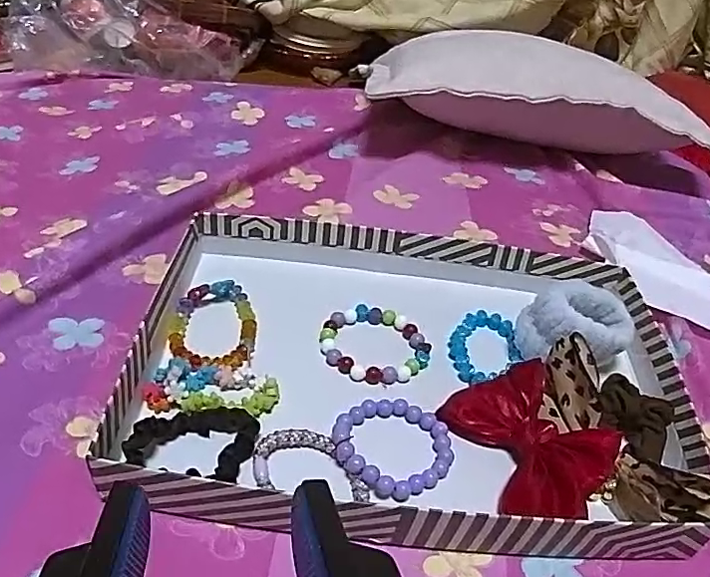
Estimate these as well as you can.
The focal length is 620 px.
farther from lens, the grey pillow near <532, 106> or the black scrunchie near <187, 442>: the grey pillow
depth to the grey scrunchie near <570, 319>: 36.2 cm
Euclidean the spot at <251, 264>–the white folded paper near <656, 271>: 34.1 cm
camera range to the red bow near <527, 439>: 32.2 cm
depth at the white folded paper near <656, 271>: 48.6 cm
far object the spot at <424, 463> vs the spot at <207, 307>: the spot at <207, 307>
